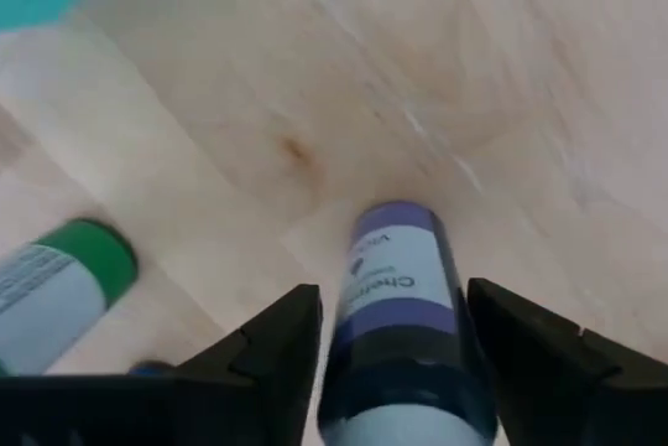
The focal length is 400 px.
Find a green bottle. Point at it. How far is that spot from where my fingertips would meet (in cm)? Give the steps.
Where the fingertips would meet: pixel (396, 291), depth ≈ 10.9 cm
Green bottle: pixel (35, 299), depth ≈ 11.1 cm
Ahead = object depth - fingertip depth = 11.1 - 10.9 = 0.2 cm
Right of the fingertips ≈ -10.1 cm
Down from the fingertips ≈ 0.3 cm
Distance = √(ahead² + right² + down²) = √(0.2² + (-10.1)² + 0.3²) = 10.1 cm
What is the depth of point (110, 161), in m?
0.139
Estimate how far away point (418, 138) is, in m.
0.126
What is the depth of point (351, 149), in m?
0.129
